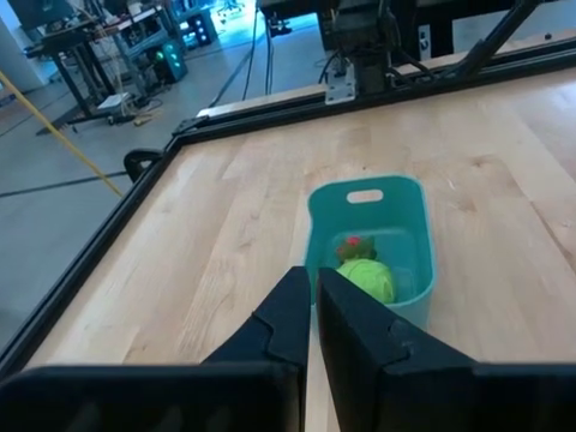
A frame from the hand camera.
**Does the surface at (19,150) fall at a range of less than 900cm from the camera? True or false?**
True.

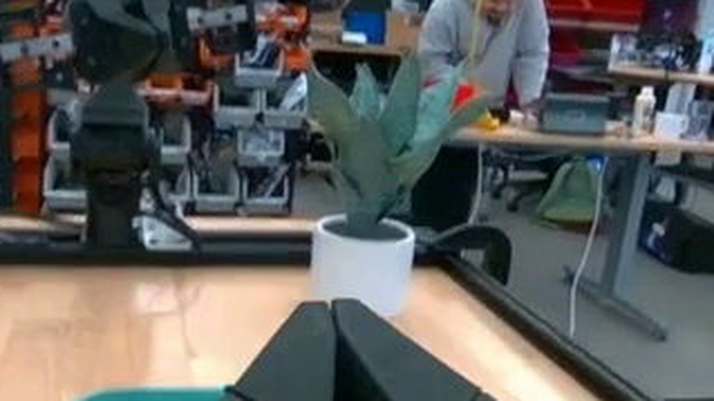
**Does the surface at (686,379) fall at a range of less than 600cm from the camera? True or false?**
True.

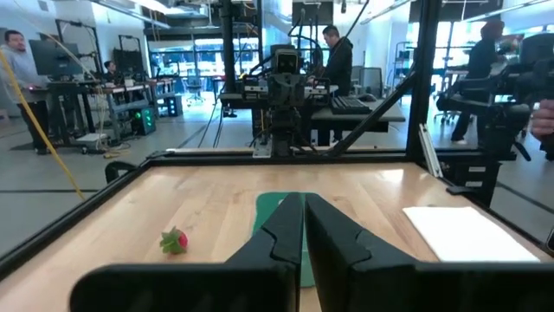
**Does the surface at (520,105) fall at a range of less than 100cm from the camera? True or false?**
True.

